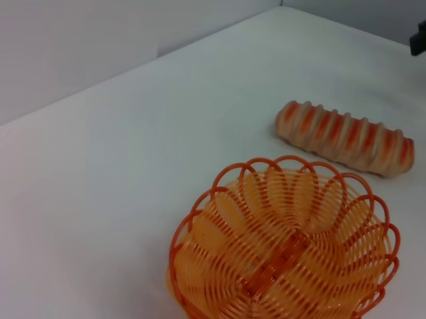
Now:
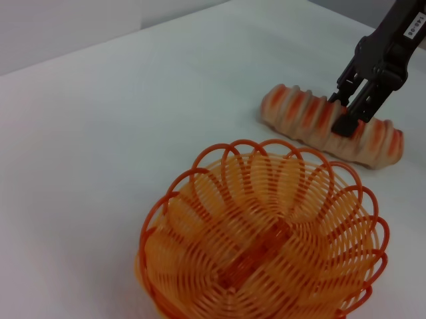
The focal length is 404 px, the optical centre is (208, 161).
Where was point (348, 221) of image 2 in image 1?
[362, 229]
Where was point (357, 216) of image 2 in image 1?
[370, 223]
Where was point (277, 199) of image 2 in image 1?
[293, 211]
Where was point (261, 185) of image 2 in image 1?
[277, 199]
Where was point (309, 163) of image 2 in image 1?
[322, 176]
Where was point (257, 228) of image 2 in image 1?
[276, 239]
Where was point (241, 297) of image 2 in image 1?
[264, 304]
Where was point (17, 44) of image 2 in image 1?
[48, 82]
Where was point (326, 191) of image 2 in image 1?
[340, 202]
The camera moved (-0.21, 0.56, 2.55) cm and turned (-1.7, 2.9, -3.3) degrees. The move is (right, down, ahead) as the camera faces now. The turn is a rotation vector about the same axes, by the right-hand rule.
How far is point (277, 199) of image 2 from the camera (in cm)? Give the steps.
Same point in image 1: (293, 211)
Lens distortion: small
With the camera's turn undone = (293, 211) rotated by (1.7, -2.9, 3.3) degrees = (269, 203)
Parallax in x = 269 − 277 = -8 px, too small to triangulate
Depth by eye ≈ 31.2 cm
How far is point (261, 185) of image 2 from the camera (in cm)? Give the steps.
Same point in image 1: (277, 199)
Lens distortion: small
With the camera's turn undone = (277, 199) rotated by (1.7, -2.9, 3.3) degrees = (254, 190)
Parallax in x = 254 − 261 = -7 px, too small to triangulate
Depth by eye ≈ 31.0 cm
